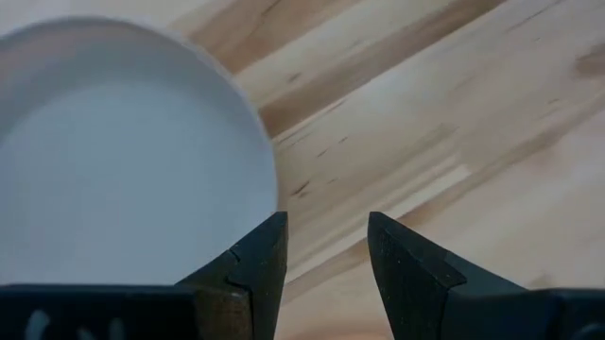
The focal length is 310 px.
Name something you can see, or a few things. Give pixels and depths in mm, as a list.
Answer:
- pale grey-beige plate [124, 161]: 186 mm

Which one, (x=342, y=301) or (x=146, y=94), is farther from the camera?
(x=342, y=301)

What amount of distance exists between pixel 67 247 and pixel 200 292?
0.209 m

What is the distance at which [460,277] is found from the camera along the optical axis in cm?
6.2

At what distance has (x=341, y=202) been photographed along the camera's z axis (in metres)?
0.202

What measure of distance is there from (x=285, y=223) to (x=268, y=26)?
13.6cm

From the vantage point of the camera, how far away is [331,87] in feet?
0.628

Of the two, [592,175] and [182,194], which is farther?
[592,175]

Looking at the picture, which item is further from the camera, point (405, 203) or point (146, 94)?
point (405, 203)

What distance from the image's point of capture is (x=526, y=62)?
0.200m

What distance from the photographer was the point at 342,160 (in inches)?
7.80

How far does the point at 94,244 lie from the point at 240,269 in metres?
0.176

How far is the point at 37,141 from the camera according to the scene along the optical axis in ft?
0.592

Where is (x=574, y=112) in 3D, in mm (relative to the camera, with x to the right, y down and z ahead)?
(185, -41, 207)

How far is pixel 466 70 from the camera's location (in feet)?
0.646

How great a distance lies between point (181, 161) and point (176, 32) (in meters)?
0.077

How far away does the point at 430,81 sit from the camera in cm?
19.6

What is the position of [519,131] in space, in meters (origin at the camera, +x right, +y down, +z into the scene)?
(0.146, -0.028, 0.206)
